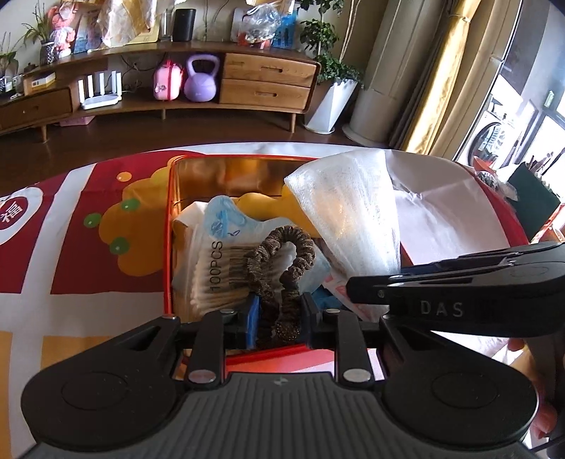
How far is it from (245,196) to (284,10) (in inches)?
56.46

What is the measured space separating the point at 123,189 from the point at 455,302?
1.037 ft

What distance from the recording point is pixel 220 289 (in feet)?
0.536

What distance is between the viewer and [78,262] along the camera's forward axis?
190 millimetres

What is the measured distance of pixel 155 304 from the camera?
18.8 centimetres

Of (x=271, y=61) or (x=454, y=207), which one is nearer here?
(x=454, y=207)

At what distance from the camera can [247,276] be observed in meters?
0.165

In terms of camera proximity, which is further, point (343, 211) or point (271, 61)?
point (271, 61)

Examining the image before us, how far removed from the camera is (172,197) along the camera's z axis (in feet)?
0.646

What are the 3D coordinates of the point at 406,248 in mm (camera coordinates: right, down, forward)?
(155, 17, 297)

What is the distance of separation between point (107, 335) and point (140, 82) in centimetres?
166.0

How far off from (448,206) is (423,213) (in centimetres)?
6.3

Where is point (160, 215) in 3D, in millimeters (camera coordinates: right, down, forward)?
(-122, -20, 250)

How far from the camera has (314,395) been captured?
0.054 meters

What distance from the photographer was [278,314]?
0.140 metres

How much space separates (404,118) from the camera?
141.4 cm

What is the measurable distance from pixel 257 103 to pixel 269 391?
4.870 ft

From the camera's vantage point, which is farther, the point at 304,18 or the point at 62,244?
the point at 304,18

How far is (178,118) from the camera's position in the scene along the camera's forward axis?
138.8cm

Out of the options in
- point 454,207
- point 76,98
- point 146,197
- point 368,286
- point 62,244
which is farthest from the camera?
point 76,98

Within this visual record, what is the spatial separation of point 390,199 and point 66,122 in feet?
5.953

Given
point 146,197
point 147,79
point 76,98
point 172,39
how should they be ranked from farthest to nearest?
point 147,79, point 172,39, point 76,98, point 146,197

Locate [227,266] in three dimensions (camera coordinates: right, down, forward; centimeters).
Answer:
(-3.4, 2.0, 17.0)
